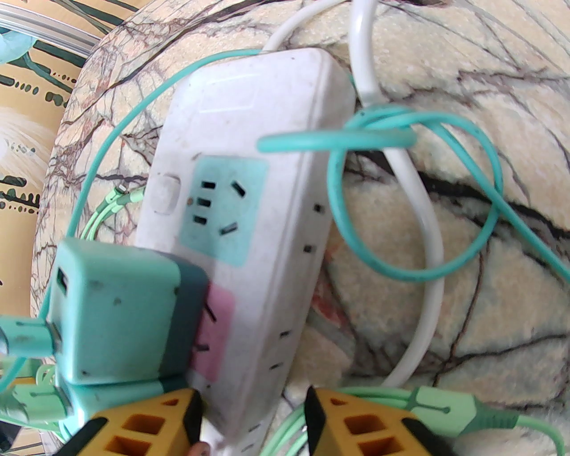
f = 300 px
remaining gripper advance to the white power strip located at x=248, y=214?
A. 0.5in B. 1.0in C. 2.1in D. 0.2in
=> B.
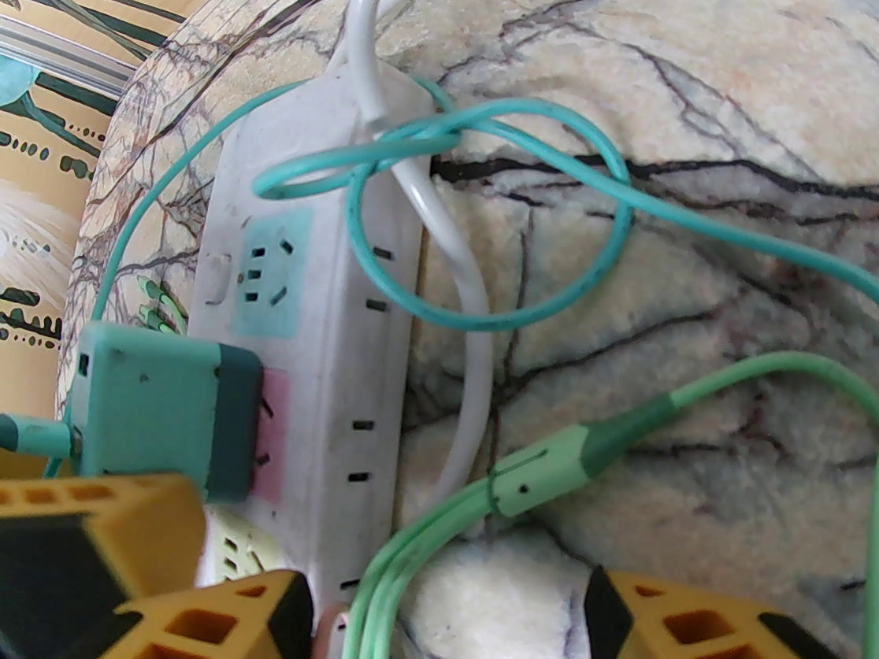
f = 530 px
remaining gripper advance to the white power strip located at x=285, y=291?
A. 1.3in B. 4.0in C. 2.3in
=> C.
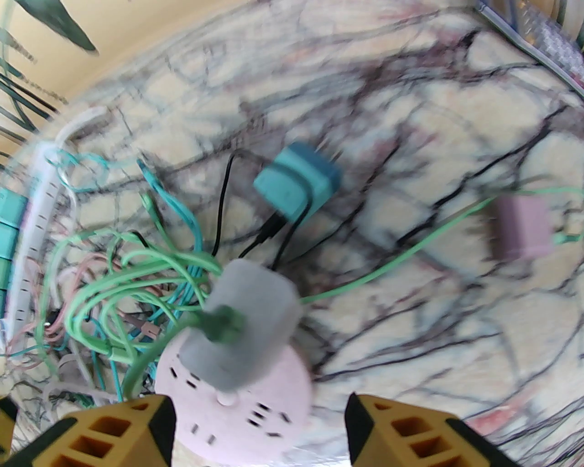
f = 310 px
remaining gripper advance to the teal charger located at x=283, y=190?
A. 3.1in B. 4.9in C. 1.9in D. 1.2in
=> B.
